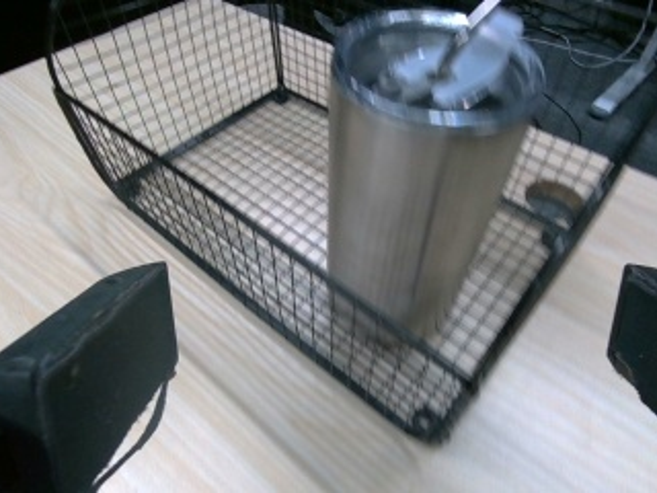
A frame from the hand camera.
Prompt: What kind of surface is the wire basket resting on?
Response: It is resting on a light table with a wood-grain look.

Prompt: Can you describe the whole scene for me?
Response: A black wire mesh basket sits on a light wood-grain table, with a metallic tumbler with a clear lid and a straw inside it. Dark gripper fingers show at the left and right edges. The background is dark, with some cables visible beyond the table.

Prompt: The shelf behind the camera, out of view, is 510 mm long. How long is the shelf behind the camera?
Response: The shelf behind the camera is 510 mm long.

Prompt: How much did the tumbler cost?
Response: I can't tell what the tumbler cost from the photo.

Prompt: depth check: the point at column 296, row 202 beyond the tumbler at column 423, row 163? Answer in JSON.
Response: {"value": true}

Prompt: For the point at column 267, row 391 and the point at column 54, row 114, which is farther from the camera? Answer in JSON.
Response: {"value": "point at column 54, row 114"}

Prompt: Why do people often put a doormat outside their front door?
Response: It lets people wipe dirt and water off their shoes before they come inside.

